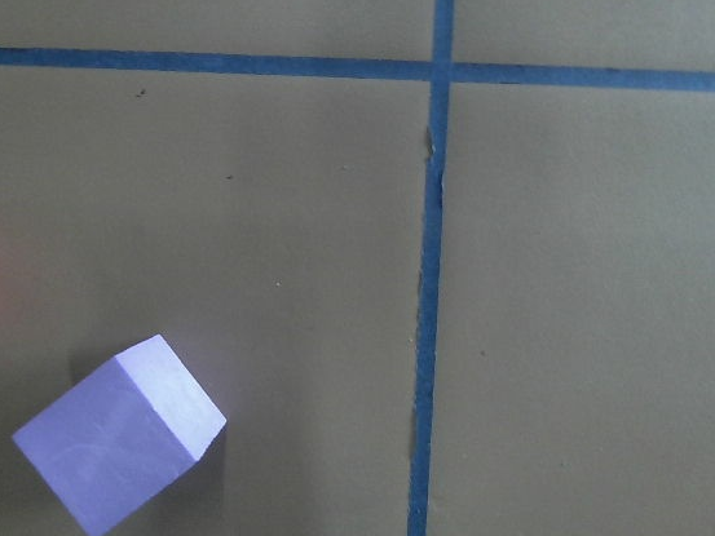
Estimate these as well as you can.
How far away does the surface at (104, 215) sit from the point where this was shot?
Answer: 0.320 m.
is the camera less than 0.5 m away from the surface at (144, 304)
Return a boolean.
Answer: True
